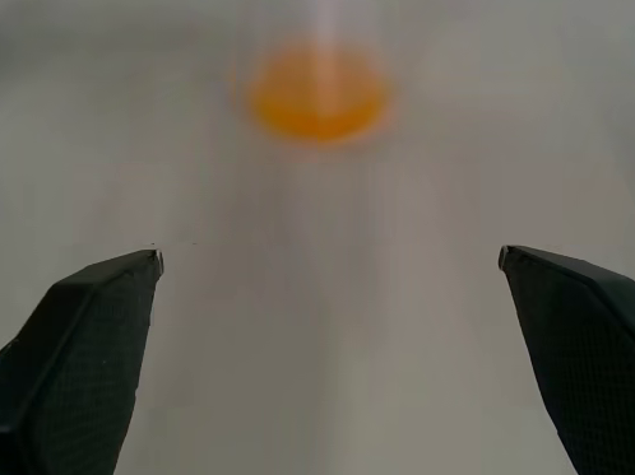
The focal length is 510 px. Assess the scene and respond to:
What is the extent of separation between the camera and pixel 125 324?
0.08 m

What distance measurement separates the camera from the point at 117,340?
78mm

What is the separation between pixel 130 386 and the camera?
8.3 cm

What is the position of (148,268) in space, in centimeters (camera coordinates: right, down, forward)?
(-3.2, 0.6, 9.6)

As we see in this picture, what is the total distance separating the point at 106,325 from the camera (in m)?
0.07

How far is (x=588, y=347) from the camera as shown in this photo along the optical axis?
0.240ft

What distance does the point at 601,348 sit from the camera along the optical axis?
7.0cm

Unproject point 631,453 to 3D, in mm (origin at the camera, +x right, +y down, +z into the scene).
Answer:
(40, 27, 64)

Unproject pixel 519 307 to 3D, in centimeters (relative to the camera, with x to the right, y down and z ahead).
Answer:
(3.9, 1.3, 9.7)

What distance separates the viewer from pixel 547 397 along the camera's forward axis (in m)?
0.08

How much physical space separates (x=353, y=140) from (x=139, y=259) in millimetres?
214

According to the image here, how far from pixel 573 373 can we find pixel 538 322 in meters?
0.01

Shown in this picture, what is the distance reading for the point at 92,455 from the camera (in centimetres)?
6.7

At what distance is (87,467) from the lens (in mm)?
66
